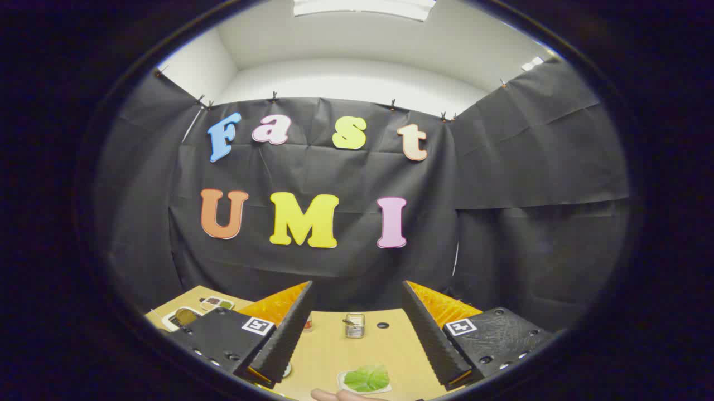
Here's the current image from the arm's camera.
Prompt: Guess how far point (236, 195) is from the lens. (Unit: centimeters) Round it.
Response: 81 centimeters.

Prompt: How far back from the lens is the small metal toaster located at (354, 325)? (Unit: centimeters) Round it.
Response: 54 centimeters.

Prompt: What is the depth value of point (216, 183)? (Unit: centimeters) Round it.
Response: 78 centimeters.

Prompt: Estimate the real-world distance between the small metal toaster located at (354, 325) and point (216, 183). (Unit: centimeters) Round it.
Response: 109 centimeters.

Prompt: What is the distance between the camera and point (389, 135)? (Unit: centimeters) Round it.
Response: 99 centimeters.

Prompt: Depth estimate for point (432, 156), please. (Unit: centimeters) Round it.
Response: 99 centimeters.

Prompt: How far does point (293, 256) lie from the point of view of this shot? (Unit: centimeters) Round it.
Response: 85 centimeters.

